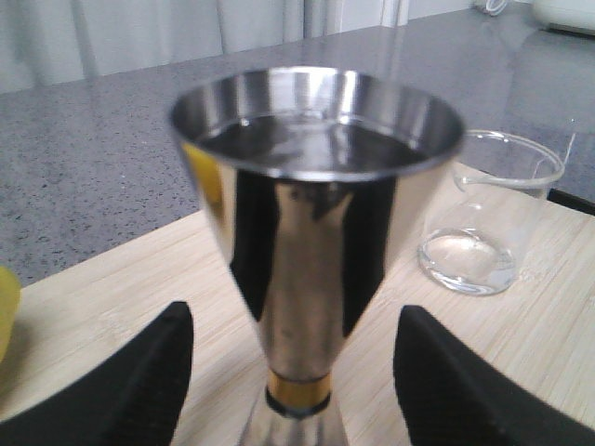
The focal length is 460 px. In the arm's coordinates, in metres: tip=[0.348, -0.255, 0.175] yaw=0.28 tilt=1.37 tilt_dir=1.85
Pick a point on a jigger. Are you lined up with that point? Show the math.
Jigger: at (317, 164)
Spot straight below the gripper: (296, 334)
Offset right in the picture ≈ 0.001 m
Offset up in the picture ≈ -0.010 m (measured in the arm's xy plane; from this camera angle, the point appears above the landing spot)
Picture right, in the arm's axes = (cos(yaw), sin(yaw)) = (cos(0.28), sin(0.28)) = (0.961, 0.276)
Picture up, in the arm's axes = (-sin(yaw), cos(yaw)) = (-0.276, 0.961)
Move = offset right × picture right + offset up × picture up = 0.001 × (0.961, 0.276) + (-0.010) × (-0.276, 0.961) = (0.004, -0.009) m
Target = tip + move = (0.348, -0.255) + (0.004, -0.009) = (0.352, -0.264) m
Length of the move = √(0.004² + (-0.009)²) = 0.010 m
Lined up (within 0.02 m)? 0.010 < 0.02, so yes
